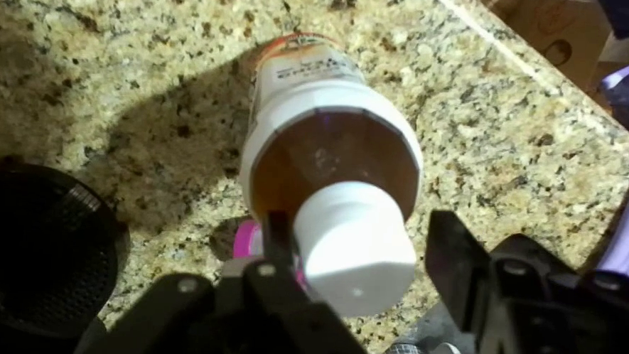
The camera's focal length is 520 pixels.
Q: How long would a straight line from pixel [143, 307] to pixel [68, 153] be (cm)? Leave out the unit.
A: 26.2
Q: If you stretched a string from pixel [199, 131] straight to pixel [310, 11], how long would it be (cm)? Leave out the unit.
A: 10.1
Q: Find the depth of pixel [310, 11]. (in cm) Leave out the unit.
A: 30.9
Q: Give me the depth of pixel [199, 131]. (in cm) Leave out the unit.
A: 33.3
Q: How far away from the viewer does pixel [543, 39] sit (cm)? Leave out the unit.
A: 100.7
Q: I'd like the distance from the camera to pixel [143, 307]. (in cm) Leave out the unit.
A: 10.7
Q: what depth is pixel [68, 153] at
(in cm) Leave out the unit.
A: 33.2
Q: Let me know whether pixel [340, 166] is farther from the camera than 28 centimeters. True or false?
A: False.
